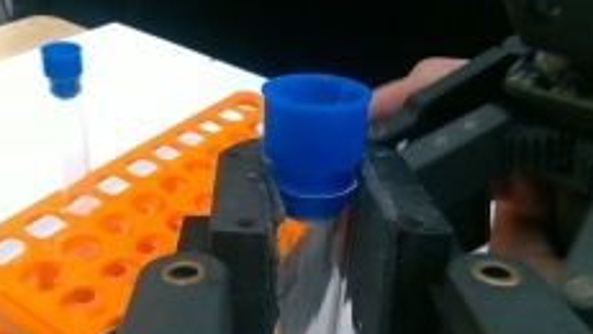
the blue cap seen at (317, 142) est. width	0.017 m
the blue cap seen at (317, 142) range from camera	0.090 m
